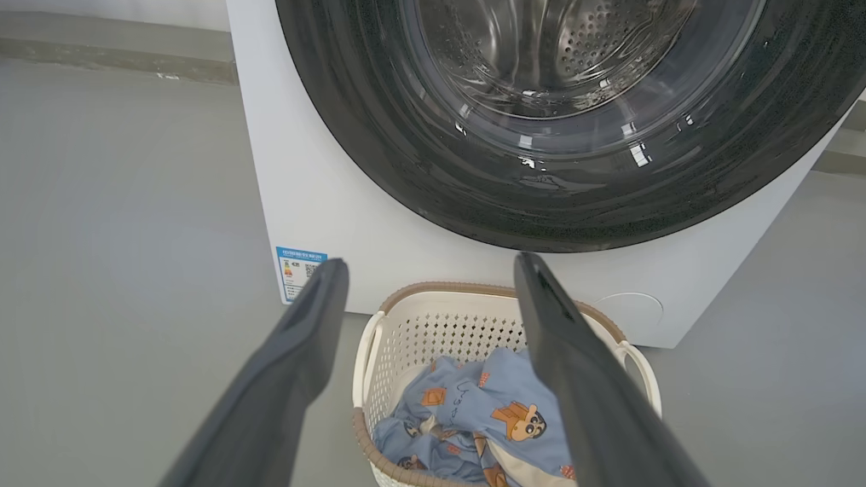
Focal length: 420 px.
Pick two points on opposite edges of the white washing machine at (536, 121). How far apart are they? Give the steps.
Actual size ≈ 51.2 cm
Opposite edges: (247, 121), (838, 121)
Size in the image = 838 − 247 = 591 px
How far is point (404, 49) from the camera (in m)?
0.365
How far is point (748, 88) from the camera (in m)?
0.336
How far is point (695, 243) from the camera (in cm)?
46.9
